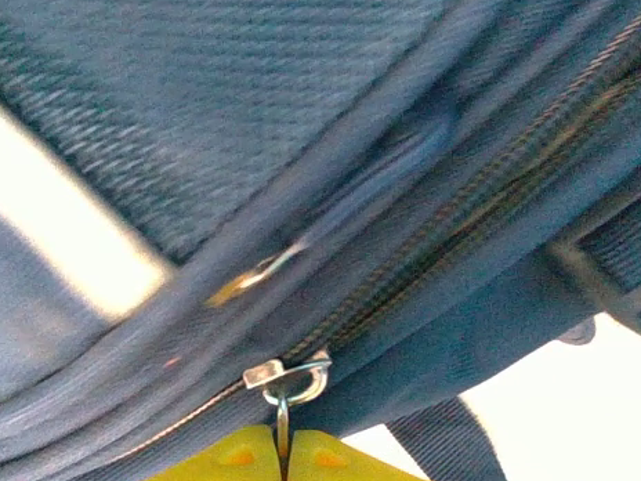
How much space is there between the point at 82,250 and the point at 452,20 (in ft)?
0.18

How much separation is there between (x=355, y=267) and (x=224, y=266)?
22 millimetres

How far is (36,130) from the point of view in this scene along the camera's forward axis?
64 millimetres

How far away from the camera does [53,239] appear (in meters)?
0.07

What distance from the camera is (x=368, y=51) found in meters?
0.07

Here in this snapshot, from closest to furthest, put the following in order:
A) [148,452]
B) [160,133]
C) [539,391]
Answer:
[160,133] → [148,452] → [539,391]

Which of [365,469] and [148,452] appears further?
[148,452]

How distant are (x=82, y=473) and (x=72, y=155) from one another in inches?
2.59

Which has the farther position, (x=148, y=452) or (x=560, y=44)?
(x=148, y=452)

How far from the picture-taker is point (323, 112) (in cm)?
6.6

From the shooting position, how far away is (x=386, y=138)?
0.07 metres

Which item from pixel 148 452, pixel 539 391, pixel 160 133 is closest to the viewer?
pixel 160 133

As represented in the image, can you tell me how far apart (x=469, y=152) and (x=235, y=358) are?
4.9 cm

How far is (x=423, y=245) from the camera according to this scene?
0.09m

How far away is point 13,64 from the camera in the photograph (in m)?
0.06

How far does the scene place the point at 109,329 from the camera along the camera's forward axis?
72 mm

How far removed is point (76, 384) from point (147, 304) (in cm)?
1.8

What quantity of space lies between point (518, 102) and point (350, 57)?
0.092 feet

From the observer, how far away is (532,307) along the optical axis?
108 mm

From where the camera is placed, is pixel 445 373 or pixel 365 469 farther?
pixel 445 373

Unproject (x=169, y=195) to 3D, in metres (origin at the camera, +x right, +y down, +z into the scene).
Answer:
(-0.019, -0.006, 0.067)

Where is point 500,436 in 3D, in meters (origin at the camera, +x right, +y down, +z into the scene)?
(0.054, 0.059, 0.166)

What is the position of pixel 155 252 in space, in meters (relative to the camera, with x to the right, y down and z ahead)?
(-0.022, 0.002, 0.069)
